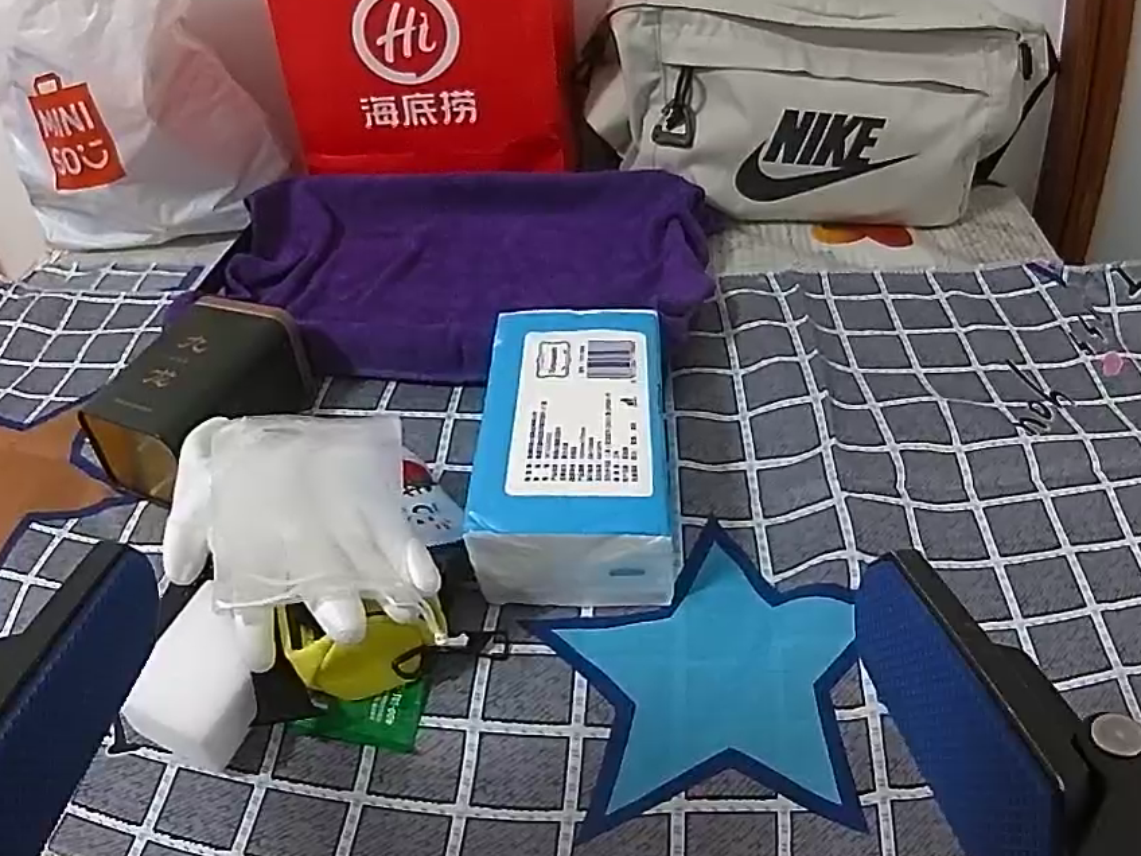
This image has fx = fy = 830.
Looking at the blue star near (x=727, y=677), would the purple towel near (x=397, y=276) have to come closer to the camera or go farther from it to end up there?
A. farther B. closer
B
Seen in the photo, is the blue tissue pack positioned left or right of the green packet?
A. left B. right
B
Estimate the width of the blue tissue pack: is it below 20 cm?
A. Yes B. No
A
